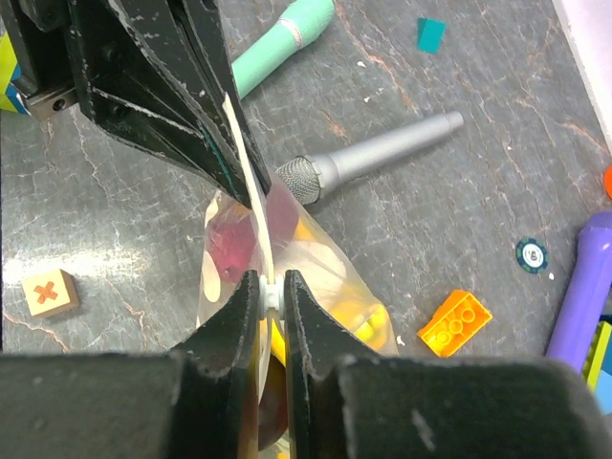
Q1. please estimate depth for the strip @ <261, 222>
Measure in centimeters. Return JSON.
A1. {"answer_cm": 15.9}

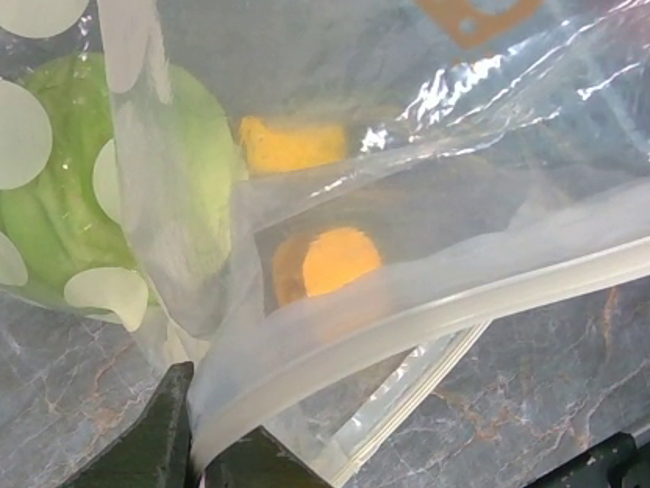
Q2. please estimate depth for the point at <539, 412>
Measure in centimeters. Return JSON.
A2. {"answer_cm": 39.8}

